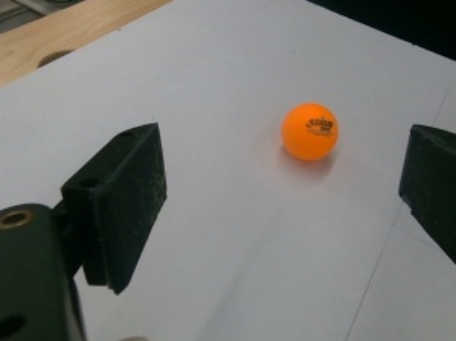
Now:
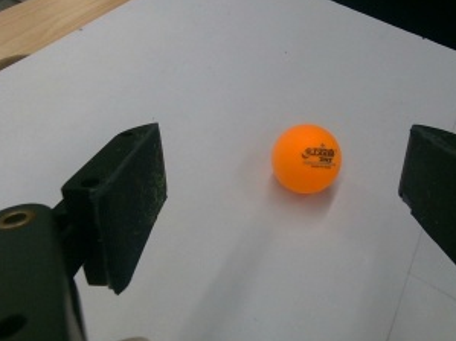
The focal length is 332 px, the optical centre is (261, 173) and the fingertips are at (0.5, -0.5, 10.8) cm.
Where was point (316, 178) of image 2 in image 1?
[318, 146]
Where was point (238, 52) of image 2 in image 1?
[252, 51]
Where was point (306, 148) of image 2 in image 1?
[310, 119]
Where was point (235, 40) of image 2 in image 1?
[249, 42]
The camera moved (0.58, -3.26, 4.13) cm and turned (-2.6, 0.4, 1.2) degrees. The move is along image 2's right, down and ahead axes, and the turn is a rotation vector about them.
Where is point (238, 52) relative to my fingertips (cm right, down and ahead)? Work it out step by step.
Same point in image 1: (252, 51)
Lens distortion: small
Without the rotation = (252, 51) rotated by (2.6, -0.4, -1.2) degrees = (247, 34)
Shift in y = 34 - 52 = -18 px
Pixels from centre = 34 - 173 = -139 px
Depth = (focal length * move down - pixels from centre * move ahead) / shift = (332 * (-3.26) - (-139) * 4.13) / (-18) = (-1082.32 - (-574.07)) / (-18) = -508.25 / (-18) = 28.2 cm
Right of the camera = (x - centre x) * depth / focal length = (238 - 261) * 28.2 / 332 = -2.0 cm
Down from the camera = (y - centre y) * depth / focal length = (52 - 173) * 28.2 / 332 = -10.3 cm
Offset = (right, down, depth) - fingertips = (-2.0, -10.3, 28.2) - (0.5, -0.5, 10.8) = (-2.5, -9.8, 17.4) cm
Between the fingers? no
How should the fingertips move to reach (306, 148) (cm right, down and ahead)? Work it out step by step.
Same point in image 1: (310, 119)
Lens distortion: small
Without the rotation = (310, 119) rotated by (2.6, -0.4, -1.2) degrees = (307, 102)
Shift in y = 102 - 148 = -46 px
Pixels from centre = 102 - 173 = -71 px
Depth = (focal length * move down - pixels from centre * move ahead) / shift = (332 * (-3.26) - (-71) * 4.13) / (-46) = (-1082.32 - (-293.23)) / (-46) = -789.09 / (-46) = 17.2 cm
Right of the camera = (x - centre x) * depth / focal length = (306 - 261) * 17.2 / 332 = 2.3 cm
Down from the camera = (y - centre y) * depth / focal length = (148 - 173) * 17.2 / 332 = -1.3 cm
Offset = (right, down, depth) - fingertips = (2.3, -1.3, 17.2) - (0.5, -0.5, 10.8) = (1.8, -0.8, 6.4) cm
Between the fingers? no
